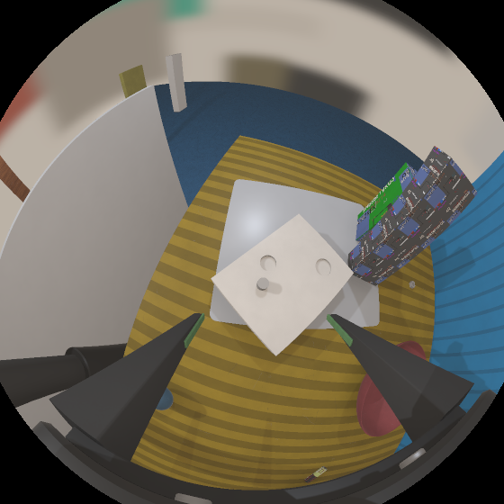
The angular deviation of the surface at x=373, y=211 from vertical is 0°.
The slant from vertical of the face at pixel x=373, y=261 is 13°.
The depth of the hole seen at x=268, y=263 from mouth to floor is 0.4cm.
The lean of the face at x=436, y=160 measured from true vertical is 0°.
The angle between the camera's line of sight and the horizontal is 67°.
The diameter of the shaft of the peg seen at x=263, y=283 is 1.5cm.
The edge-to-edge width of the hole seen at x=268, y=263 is 2.4cm.
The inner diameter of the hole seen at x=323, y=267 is 2.8cm.
